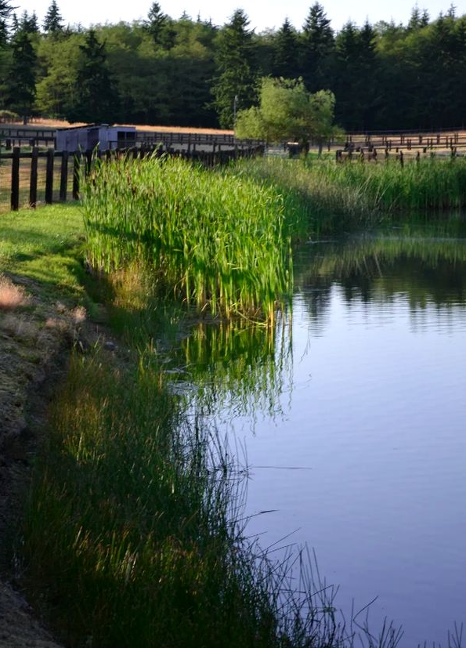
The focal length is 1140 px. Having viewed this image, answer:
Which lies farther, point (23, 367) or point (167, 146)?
point (167, 146)

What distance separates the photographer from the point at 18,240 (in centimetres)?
1652

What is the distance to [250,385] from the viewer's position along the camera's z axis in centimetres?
1332

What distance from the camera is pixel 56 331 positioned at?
11.8 meters

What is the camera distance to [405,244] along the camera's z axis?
2905 cm

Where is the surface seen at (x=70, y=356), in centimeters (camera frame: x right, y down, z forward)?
(-165, 33, 1154)

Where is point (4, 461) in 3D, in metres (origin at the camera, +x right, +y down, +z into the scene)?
(-1.61, 0.96, 8.03)

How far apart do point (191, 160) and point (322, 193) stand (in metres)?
6.13

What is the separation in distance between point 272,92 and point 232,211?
59.5 metres

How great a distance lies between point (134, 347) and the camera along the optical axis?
44.6 feet

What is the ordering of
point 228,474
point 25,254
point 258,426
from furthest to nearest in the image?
1. point 25,254
2. point 258,426
3. point 228,474

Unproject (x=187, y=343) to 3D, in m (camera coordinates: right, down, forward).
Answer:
(-0.60, 0.26, 14.97)

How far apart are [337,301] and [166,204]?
15.6ft

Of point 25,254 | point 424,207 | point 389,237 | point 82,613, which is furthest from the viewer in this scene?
point 424,207

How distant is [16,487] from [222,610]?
7.39ft

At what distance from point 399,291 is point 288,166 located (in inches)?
479

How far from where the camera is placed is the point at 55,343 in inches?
449

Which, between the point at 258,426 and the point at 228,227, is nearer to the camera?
the point at 258,426

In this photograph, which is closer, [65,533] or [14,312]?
[65,533]

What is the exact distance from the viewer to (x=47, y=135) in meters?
77.8

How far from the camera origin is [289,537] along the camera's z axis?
824 centimetres

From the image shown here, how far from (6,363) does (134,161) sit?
11.6 meters

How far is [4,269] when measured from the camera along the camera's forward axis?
45.3 ft
